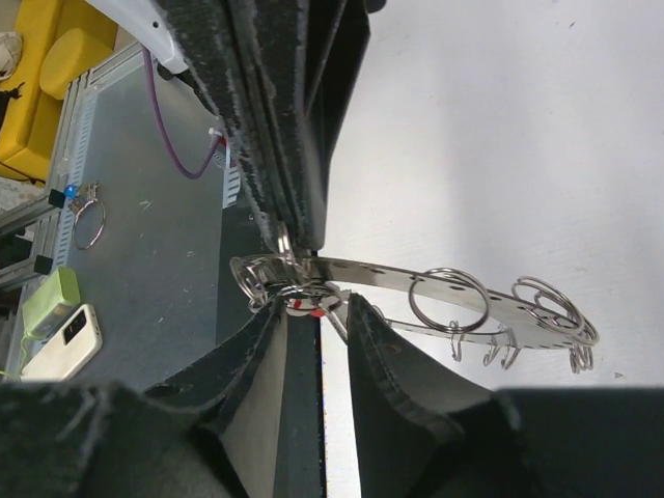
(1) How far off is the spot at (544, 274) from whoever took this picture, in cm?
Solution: 35.3
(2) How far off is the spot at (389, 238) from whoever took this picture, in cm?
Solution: 43.1
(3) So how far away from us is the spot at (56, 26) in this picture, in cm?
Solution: 222.8
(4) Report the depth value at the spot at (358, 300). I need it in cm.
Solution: 14.0
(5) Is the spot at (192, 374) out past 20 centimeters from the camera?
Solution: no
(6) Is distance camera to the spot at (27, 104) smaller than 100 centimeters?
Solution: no
